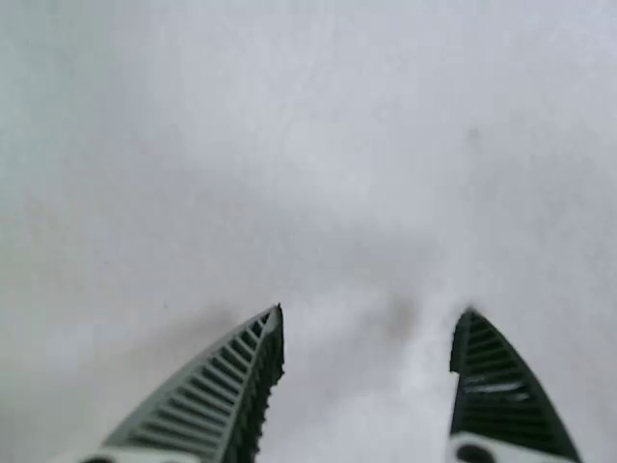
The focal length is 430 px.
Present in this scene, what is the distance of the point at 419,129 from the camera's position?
149mm

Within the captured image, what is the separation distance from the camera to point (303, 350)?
0.142 m

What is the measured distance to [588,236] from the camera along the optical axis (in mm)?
146

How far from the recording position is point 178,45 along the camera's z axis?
0.478ft

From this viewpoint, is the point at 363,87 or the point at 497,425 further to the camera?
the point at 363,87

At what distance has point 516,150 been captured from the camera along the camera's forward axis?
15.0 centimetres

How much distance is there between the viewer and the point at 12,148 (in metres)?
0.138

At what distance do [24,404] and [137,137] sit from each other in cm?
9.1

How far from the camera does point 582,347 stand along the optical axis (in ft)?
0.473

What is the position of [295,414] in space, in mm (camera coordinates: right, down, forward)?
(-4, 57, 139)

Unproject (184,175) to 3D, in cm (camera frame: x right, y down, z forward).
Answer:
(-4.1, -1.9, 14.4)

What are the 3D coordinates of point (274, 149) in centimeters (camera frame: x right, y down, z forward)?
(-1.2, -2.8, 14.6)

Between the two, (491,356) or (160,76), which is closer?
(491,356)

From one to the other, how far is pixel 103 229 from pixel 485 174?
12.9cm

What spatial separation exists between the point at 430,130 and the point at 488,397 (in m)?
0.090

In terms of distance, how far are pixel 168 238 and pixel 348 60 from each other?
0.279 feet

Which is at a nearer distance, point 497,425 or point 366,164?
point 497,425

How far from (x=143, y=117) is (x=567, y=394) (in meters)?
0.167

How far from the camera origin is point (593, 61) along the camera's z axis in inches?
5.88

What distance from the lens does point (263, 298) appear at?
143 millimetres

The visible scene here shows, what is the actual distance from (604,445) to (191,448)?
0.139m
